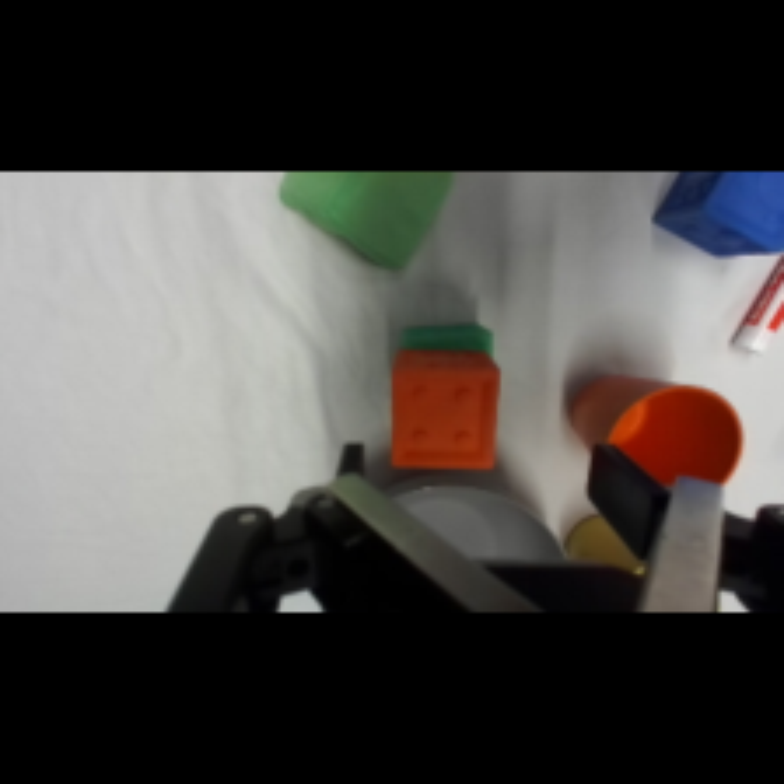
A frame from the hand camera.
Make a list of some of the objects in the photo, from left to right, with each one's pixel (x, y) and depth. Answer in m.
1. green toy block: [383, 215]; 0.263 m
2. green toy block: [425, 337]; 0.270 m
3. orange toy block: [446, 407]; 0.228 m
4. gray bowl: [488, 526]; 0.350 m
5. yellow cup: [593, 540]; 0.340 m
6. orange cup: [670, 432]; 0.306 m
7. blue block: [722, 215]; 0.246 m

